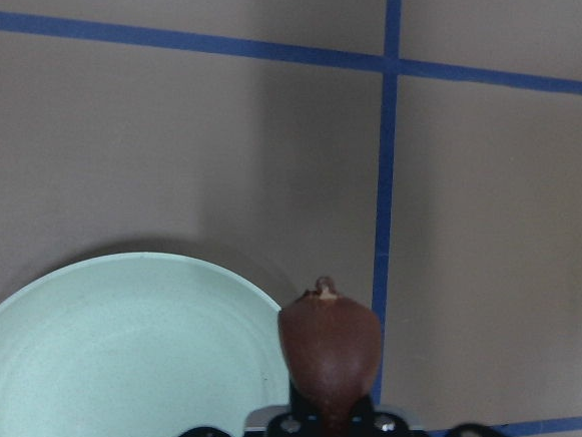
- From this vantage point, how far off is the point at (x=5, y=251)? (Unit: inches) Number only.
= 9.6
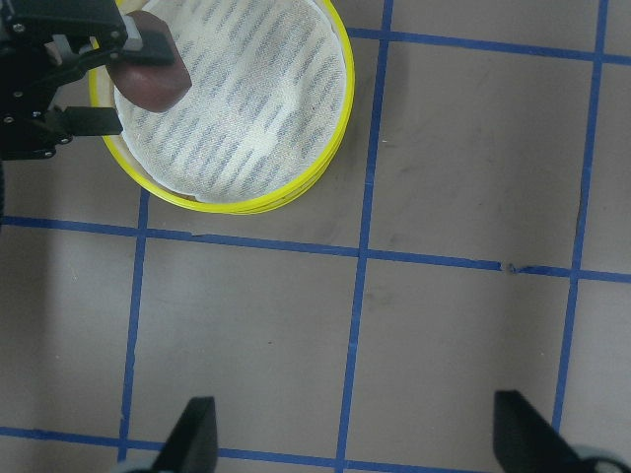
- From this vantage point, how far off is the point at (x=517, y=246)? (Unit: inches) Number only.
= 19.7
